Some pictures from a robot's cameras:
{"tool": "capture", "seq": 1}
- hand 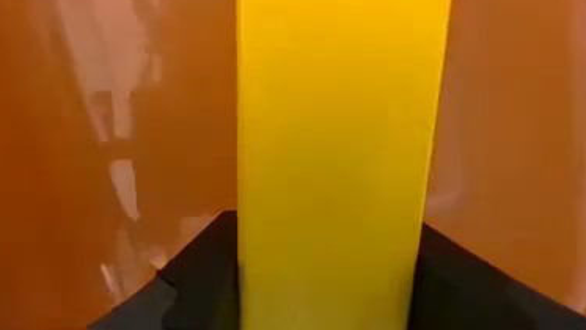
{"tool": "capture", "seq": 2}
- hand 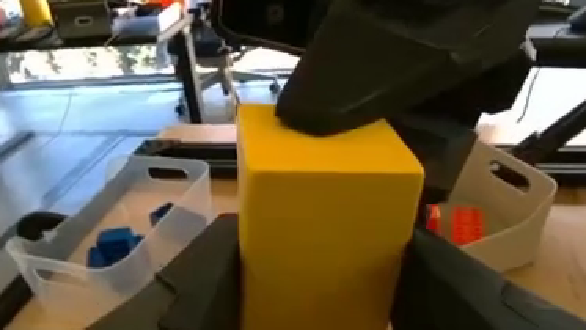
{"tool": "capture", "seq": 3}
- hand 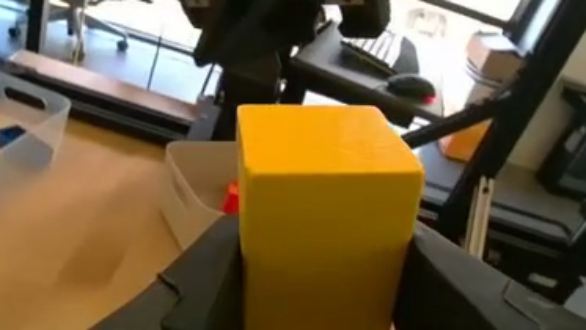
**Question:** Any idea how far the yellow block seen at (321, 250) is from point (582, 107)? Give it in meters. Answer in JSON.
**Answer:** {"estimate_m": 3.832}

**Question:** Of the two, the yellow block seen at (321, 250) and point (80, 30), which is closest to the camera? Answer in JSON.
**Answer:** {"estimate": "yellow block seen at (321, 250)"}

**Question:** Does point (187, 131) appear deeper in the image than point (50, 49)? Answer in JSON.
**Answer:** {"estimate": false}

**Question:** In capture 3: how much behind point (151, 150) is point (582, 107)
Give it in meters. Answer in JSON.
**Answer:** {"estimate_m": 2.640}

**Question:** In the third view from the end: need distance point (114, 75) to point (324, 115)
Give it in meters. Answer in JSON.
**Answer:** {"estimate_m": 0.084}

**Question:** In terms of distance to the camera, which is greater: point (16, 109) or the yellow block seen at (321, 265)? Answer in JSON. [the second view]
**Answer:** {"estimate": "point (16, 109)"}

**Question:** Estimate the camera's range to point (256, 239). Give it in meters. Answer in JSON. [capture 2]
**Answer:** {"estimate_m": 0.084}

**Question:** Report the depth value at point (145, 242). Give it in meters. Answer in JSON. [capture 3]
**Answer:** {"estimate_m": 0.584}

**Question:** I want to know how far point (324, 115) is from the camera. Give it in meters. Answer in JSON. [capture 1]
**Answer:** {"estimate_m": 0.074}

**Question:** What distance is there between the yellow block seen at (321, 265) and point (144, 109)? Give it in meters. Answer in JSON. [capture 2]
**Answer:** {"estimate_m": 3.551}

